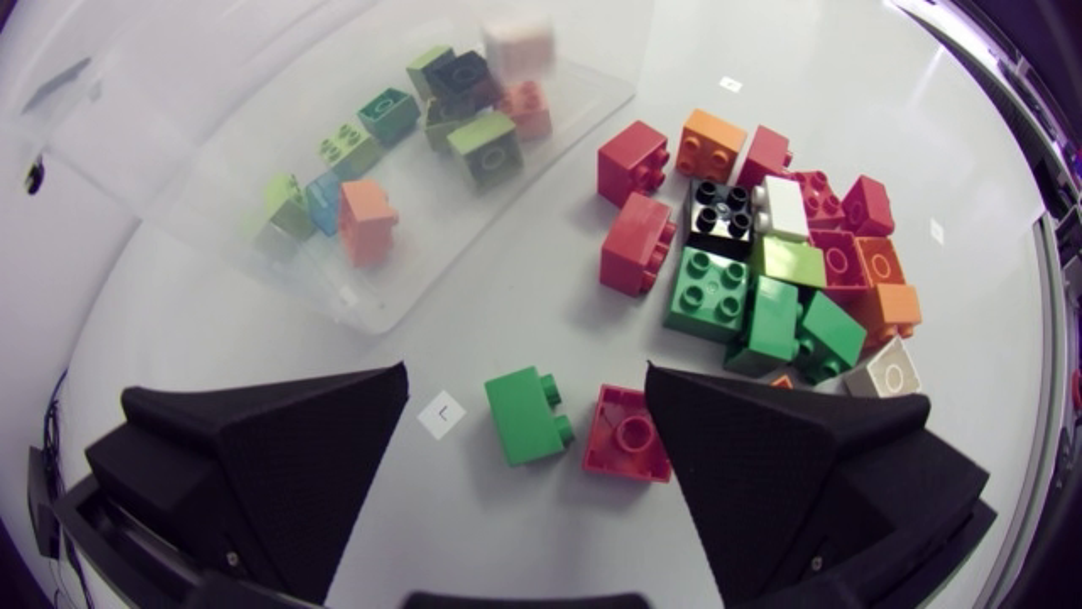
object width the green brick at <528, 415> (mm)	21
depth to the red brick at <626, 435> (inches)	5.0
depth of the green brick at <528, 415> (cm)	12.3
